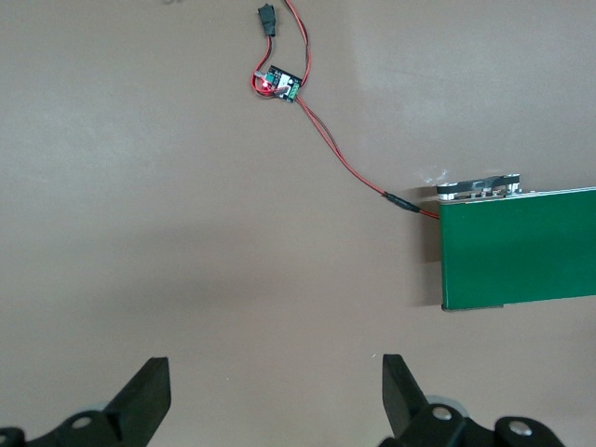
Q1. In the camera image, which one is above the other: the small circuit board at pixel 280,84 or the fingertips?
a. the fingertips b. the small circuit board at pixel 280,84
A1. b.

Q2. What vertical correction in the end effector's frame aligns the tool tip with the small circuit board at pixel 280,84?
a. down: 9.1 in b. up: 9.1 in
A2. b.

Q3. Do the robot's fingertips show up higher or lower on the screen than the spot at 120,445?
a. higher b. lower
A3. a.

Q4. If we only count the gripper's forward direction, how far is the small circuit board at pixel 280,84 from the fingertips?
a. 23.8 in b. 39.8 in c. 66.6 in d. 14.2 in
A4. d.

